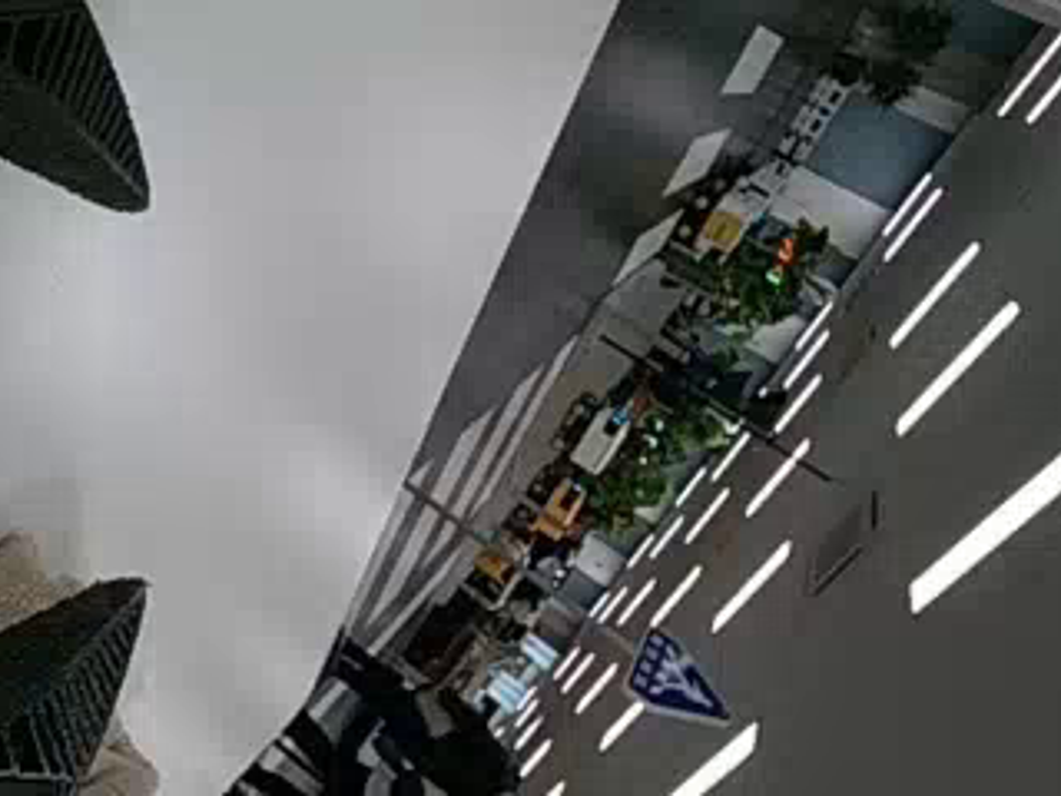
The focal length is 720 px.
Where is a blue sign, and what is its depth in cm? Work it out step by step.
Position in the image: (671, 688)
Opposite edges: (640, 652), (713, 724)
Span in pixels = √((713 − 640)² + (724 − 652)²) = 103 px
Actual span ≈ 44.6 cm
Distance = focal length × actual span / span in pixels = 720 × 44.6 / 103 = 311.8 cm
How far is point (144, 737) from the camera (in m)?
0.52
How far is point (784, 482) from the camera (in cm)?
692.7
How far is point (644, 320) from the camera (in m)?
7.79
